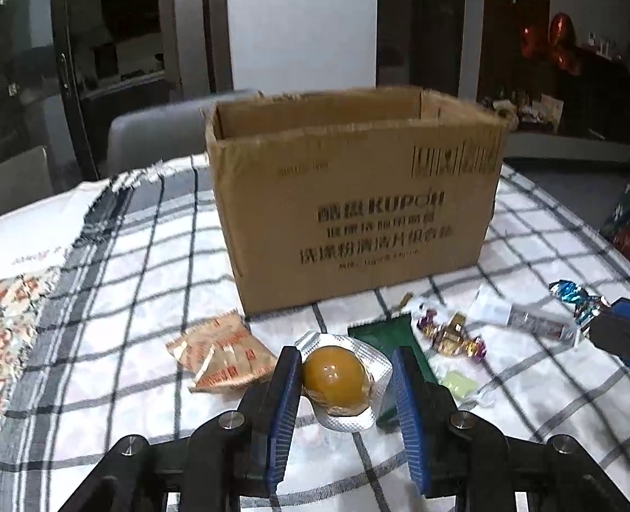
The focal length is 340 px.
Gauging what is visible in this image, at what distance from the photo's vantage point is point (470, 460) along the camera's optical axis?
6.0 cm

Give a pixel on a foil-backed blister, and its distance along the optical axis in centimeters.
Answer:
[337, 382], 11.3 centimeters

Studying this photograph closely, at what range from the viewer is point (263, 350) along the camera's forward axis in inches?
9.04

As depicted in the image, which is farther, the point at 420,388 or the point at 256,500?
the point at 256,500

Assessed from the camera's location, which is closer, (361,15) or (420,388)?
(420,388)

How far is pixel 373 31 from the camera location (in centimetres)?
119.6

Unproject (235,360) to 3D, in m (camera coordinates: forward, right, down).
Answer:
(0.217, -0.054, 0.069)

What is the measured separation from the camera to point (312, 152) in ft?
0.700

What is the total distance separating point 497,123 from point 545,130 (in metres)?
2.496

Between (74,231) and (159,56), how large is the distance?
3297 millimetres

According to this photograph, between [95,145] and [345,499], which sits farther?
[95,145]

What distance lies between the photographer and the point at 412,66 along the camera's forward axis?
306.3 centimetres

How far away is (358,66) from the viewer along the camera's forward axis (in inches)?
50.47

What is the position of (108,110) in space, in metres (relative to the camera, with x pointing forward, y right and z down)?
(2.715, -2.054, -1.423)

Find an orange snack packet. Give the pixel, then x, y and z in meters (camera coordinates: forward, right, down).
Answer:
(222, 354), at (0.216, -0.062, 0.064)

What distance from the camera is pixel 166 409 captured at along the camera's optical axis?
0.720ft

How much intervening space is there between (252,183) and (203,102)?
57.0 cm

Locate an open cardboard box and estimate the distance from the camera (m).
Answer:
[356, 192], 0.239 m

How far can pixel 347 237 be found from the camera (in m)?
0.262

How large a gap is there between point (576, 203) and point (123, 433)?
266.9cm
